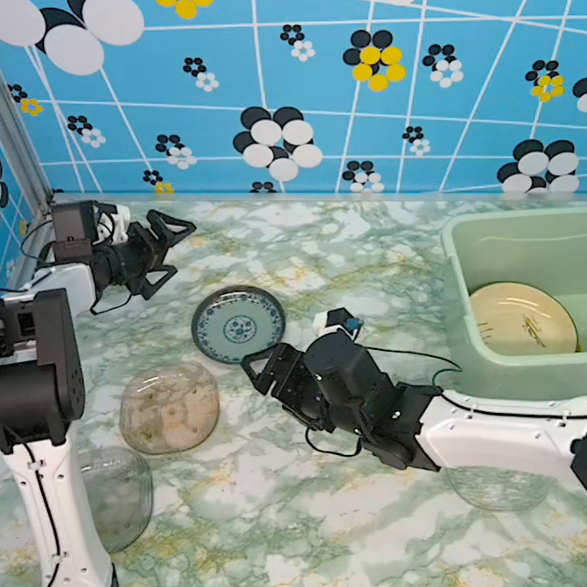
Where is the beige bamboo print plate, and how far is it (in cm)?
(513, 317), 101.3 cm
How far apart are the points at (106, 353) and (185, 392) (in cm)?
15.1
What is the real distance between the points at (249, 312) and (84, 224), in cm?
30.7
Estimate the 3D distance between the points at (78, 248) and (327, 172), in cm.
53.2
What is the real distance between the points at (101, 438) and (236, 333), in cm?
25.3
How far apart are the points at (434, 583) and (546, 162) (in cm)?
76.7
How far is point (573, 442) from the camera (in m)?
0.506
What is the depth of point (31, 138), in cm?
116.8
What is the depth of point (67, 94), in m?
1.093
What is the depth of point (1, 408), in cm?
57.7
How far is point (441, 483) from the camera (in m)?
0.886
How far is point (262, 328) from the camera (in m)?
1.041
